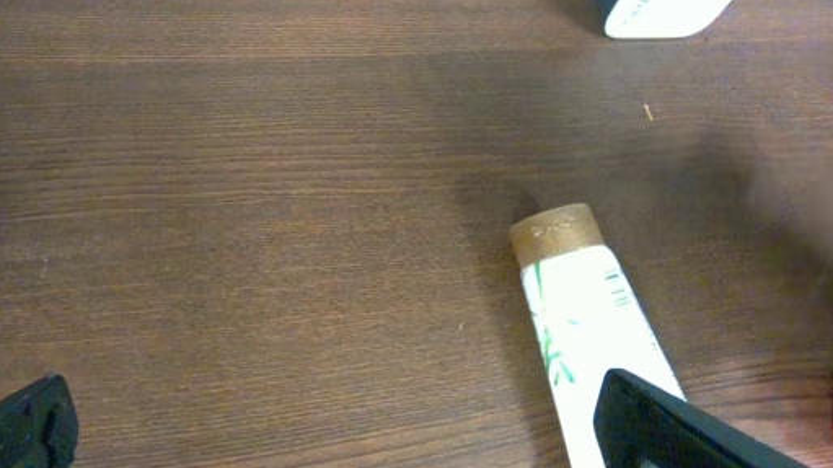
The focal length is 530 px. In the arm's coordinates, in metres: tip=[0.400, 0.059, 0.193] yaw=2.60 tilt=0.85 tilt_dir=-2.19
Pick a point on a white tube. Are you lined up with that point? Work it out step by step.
White tube: pixel (582, 326)
Spot straight below the gripper: (303, 420)
Gap right in the image ~ 0.143 m
Gap up in the image ~ 0.046 m
Image right, in the arm's axes = (cos(yaw), sin(yaw)) = (cos(2.60), sin(2.60)) = (-0.857, 0.516)
Image up, in the arm's axes = (-sin(yaw), cos(yaw)) = (-0.516, -0.857)
Move = gap right * image right + gap up * image up = 0.143 * (-0.857, 0.516) + 0.046 * (-0.516, -0.857) = (-0.146, 0.034) m
Target = tip + move = (0.400, 0.059) + (-0.146, 0.034) = (0.254, 0.093) m
Distance to move = sqrt((-0.146)**2 + 0.034**2) = 0.150 m
Lined up (within 0.02 m)? 0.150 >= 0.02, so no
